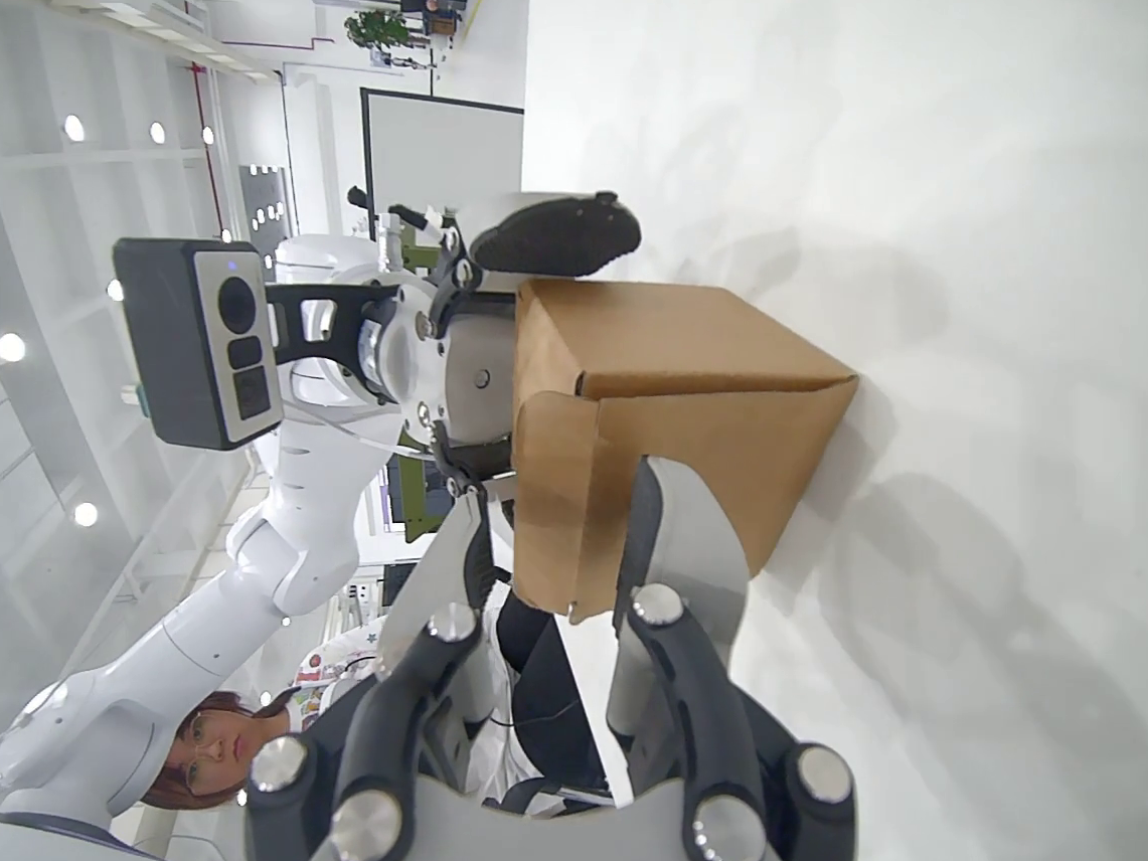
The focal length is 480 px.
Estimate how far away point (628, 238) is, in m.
0.164
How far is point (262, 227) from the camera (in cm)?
511.2
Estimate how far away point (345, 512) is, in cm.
42.7
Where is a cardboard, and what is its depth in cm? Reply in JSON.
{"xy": [625, 372], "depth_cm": 11.8}
